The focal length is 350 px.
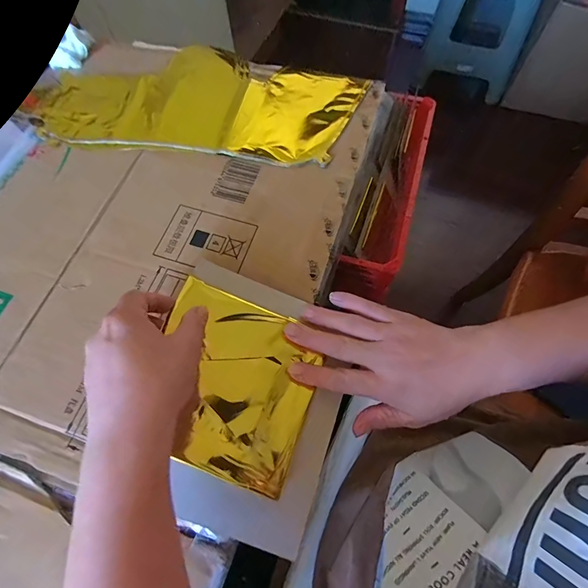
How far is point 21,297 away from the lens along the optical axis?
1.115 ft

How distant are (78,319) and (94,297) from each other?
0.03 m

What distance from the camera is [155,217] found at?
0.37 meters

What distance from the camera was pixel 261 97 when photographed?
1.430ft

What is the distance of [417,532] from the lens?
0.28 metres

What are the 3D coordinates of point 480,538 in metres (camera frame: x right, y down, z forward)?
(0.136, 0.178, 0.258)

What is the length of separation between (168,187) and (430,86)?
1.79m

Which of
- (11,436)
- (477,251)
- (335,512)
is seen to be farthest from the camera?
(477,251)

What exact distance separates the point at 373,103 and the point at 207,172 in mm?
220

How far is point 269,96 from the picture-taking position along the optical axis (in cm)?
44.2

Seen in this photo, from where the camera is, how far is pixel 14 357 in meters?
0.31

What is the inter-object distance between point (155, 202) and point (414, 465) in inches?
14.47

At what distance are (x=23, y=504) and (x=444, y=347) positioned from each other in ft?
1.14

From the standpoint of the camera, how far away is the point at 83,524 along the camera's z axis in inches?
6.97

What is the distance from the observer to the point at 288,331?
0.31 metres

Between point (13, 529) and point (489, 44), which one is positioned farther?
point (489, 44)

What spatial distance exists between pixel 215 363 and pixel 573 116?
2.07 metres

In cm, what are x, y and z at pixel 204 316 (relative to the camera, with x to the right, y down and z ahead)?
(-7.4, 1.8, 29.2)

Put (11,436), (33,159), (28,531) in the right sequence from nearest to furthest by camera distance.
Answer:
1. (28,531)
2. (11,436)
3. (33,159)

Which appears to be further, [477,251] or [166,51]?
[477,251]

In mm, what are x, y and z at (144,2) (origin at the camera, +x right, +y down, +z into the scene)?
(-384, -747, 896)

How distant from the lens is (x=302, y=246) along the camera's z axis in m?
0.36

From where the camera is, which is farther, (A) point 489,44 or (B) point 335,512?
(A) point 489,44
